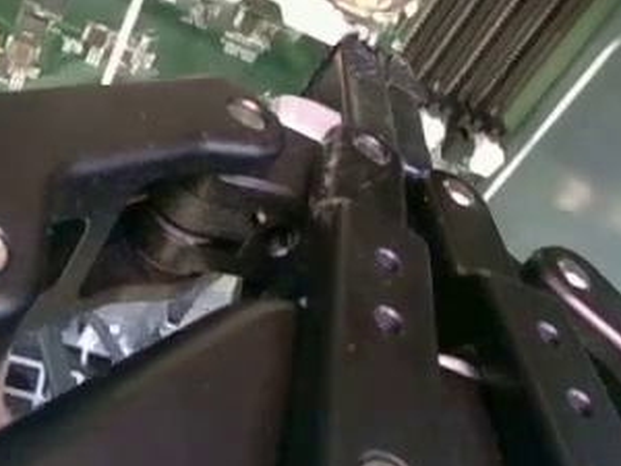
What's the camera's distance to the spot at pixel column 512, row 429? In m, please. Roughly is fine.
0.09 meters
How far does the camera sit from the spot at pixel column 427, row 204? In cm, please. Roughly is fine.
12 centimeters
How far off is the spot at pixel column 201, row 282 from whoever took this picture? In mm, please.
111 millimeters
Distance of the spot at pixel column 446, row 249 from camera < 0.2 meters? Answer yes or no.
yes
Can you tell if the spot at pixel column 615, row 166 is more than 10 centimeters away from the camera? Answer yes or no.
yes
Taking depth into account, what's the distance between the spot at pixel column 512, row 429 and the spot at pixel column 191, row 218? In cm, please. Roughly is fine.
5 centimeters
